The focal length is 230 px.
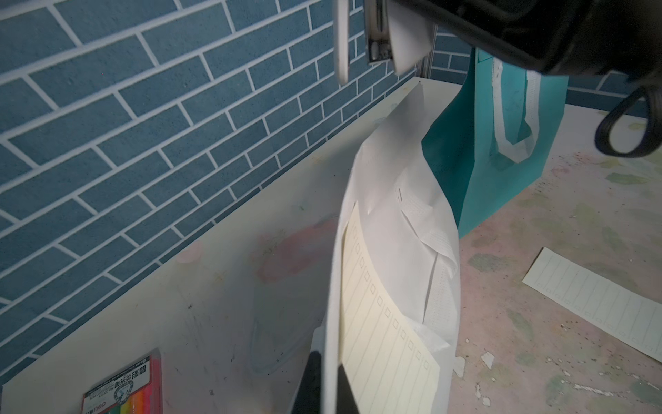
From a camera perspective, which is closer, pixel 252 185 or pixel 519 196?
pixel 519 196

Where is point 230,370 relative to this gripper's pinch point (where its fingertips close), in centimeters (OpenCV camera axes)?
(-12.5, 13.6, 21.8)

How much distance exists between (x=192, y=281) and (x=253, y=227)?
13.5 centimetres

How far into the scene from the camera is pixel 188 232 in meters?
0.456

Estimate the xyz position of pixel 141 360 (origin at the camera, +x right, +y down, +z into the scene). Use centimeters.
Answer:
(-26.1, 18.4, 33.0)

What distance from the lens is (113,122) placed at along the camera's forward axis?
0.994ft

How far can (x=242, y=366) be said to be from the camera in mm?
313

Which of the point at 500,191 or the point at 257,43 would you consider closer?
the point at 500,191

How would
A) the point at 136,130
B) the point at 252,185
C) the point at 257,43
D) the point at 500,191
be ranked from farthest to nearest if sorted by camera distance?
the point at 252,185 → the point at 257,43 → the point at 500,191 → the point at 136,130

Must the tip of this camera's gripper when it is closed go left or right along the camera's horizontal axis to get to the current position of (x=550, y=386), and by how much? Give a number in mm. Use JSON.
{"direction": "right", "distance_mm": 247}

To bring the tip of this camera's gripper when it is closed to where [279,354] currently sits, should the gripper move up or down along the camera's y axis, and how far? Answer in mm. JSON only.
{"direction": "down", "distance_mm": 116}

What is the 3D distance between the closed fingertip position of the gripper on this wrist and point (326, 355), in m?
0.019

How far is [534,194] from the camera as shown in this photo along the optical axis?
398 millimetres

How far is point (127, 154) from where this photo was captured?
328 millimetres

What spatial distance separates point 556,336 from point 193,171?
56.5 centimetres

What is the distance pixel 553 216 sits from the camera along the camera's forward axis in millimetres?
367

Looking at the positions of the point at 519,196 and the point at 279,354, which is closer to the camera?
the point at 279,354

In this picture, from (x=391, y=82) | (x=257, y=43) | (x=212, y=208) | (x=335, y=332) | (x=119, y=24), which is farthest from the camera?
(x=391, y=82)

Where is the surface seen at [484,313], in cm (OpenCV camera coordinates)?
(21.0, 11.1, 30.1)

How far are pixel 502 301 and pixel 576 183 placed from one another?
0.271m

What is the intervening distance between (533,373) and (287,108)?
1.787ft

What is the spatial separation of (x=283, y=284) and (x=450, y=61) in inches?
29.67

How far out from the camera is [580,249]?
0.330 m

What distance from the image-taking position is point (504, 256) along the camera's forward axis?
0.342m

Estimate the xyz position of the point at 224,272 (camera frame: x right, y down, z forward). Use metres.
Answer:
(-0.174, 0.082, 0.408)

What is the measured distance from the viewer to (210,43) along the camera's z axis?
34.0 cm

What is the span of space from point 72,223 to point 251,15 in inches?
15.12
